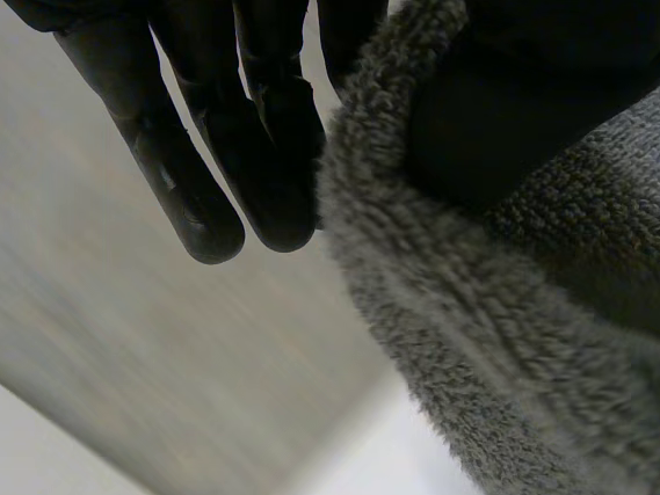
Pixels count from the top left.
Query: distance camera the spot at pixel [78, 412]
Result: 0.544m
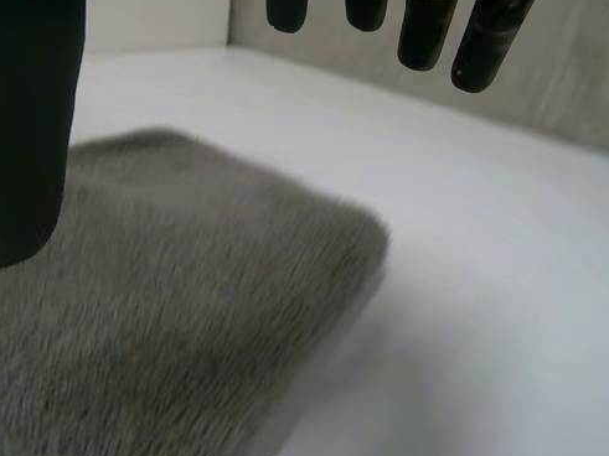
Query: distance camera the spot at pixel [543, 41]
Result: 0.578m
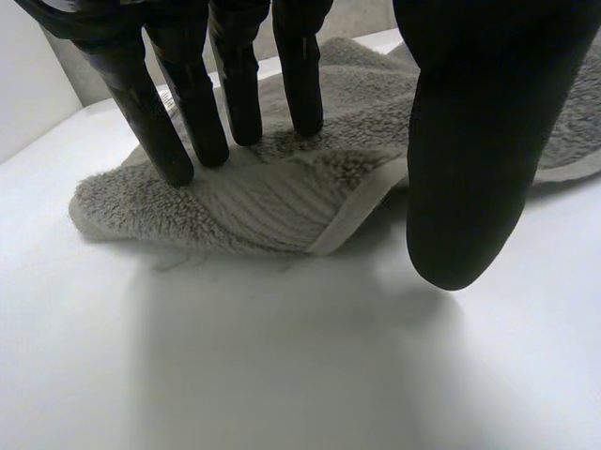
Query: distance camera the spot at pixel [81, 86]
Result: 0.625m
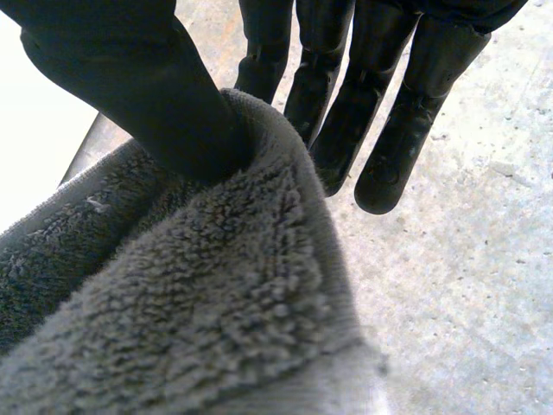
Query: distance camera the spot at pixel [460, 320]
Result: 0.561m
